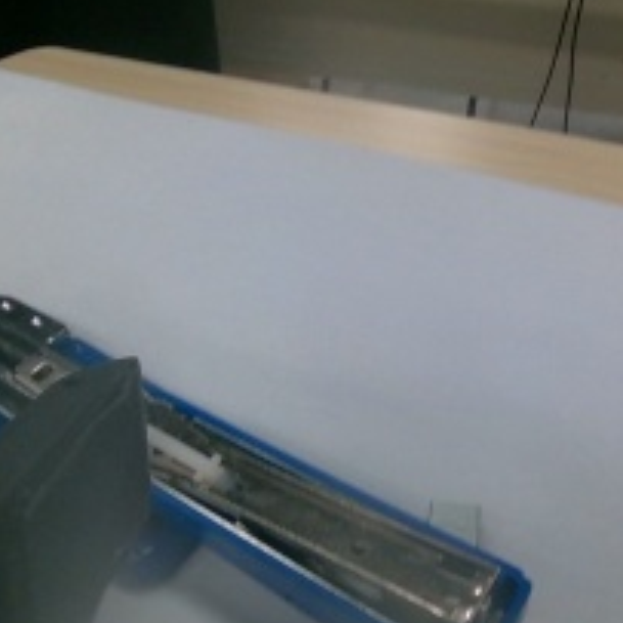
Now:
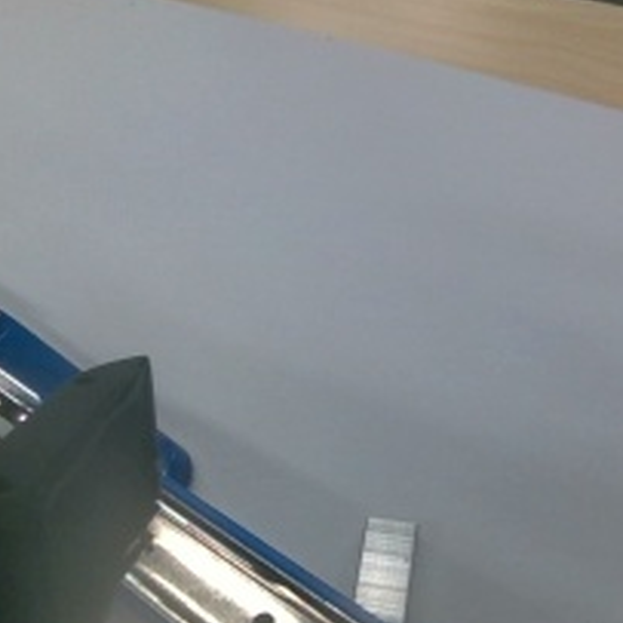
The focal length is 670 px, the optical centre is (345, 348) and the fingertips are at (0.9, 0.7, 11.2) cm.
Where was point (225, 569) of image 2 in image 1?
[318, 504]
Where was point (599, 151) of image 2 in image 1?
[603, 232]
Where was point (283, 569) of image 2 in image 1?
[368, 503]
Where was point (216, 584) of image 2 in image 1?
[312, 516]
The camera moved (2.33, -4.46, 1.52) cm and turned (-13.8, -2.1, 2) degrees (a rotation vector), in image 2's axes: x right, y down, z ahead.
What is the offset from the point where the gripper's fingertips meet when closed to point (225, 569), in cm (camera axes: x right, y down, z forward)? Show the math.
In image 1: (318, 504)
Lens distortion: small
With the camera's turn undone = (318, 504) rotated by (13.8, 2.1, -2) degrees = (346, 340)
Shift in y = 340 − 569 = -229 px
Pixels from centre = 340 − 348 = -8 px
Depth = (focal length × move down − pixels from centre × move ahead) ÷ shift = (670 × (-4.46) − (-8) × 1.52) ÷ (-229) = (-2988.2 − (-12.16)) ÷ (-229) = -2976.04 ÷ (-229) = 13.0 cm
Right of the camera = (x − centre x) × depth ÷ focal length = (225 − 345) × 13.0 ÷ 670 = -2.3 cm
Down from the camera = (y − centre y) × depth ÷ focal length = (569 − 348) × 13.0 ÷ 670 = 4.3 cm
From the fingertips = (right, down, depth) − fingertips = (-2.3, 4.3, 13.0) − (0.9, 0.7, 11.2) = (-3.2, 3.6, 1.8) cm
Is that point where the fingertips would close? no
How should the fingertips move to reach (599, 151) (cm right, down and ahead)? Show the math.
In image 1: (603, 232)
Lens distortion: small
With the camera's turn undone = (603, 232) rotated by (13.8, 2.1, -2) degrees = (646, 41)
Shift in y = 41 − 151 = -110 px
Pixels from centre = 41 − 348 = -307 px
Depth = (focal length × move down − pixels from centre × move ahead) ÷ shift = (670 × (-4.46) − (-307) × 1.52) ÷ (-110) = (-2988.2 − (-466.64)) ÷ (-110) = -2521.56 ÷ (-110) = 22.9 cm
Right of the camera = (x − centre x) × depth ÷ focal length = (599 − 345) × 22.9 ÷ 670 = 8.7 cm
Down from the camera = (y − centre y) × depth ÷ focal length = (151 − 348) × 22.9 ÷ 670 = -6.7 cm
From the fingertips = (right, down, depth) − fingertips = (8.7, -6.7, 22.9) − (0.9, 0.7, 11.2) = (7.8, -7.4, 11.7) cm
Is that point where the fingertips would close? no
